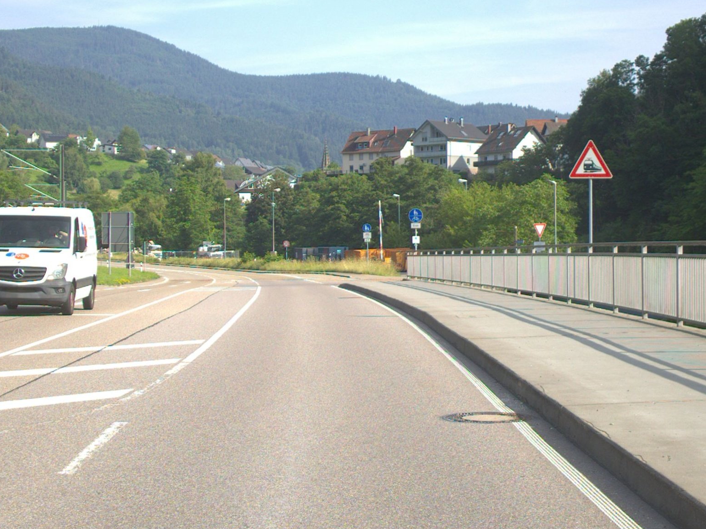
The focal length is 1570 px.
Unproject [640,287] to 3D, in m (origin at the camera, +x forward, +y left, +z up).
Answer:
(25.75, -4.70, -0.37)

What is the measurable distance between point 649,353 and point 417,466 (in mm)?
7677

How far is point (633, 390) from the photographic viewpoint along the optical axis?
13.8m

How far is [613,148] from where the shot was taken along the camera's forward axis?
30.2 metres

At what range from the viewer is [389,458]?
10.9 m

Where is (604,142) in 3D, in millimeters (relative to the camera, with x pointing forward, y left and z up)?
(30613, -4902, 2352)

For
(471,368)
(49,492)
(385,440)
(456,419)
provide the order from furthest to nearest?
1. (471,368)
2. (456,419)
3. (385,440)
4. (49,492)

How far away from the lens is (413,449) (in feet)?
37.9

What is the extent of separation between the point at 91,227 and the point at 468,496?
25397 millimetres

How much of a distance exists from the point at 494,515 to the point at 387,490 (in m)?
1.03

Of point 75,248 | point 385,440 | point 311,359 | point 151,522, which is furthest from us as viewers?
point 75,248

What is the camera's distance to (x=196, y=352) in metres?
20.9

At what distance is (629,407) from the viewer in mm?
12648

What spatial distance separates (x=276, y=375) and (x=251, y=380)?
569 mm

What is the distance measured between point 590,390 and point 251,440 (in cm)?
370

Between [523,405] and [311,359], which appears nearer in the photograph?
[523,405]

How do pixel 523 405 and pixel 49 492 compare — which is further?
pixel 523 405

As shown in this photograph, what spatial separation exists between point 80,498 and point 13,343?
45.1ft

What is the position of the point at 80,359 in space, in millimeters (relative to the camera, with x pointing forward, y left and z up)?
(19694, 3432, -1189)

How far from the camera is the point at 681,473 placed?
29.7 ft

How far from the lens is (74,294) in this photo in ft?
107

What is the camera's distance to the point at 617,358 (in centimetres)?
1726

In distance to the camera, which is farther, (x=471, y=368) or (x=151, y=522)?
(x=471, y=368)
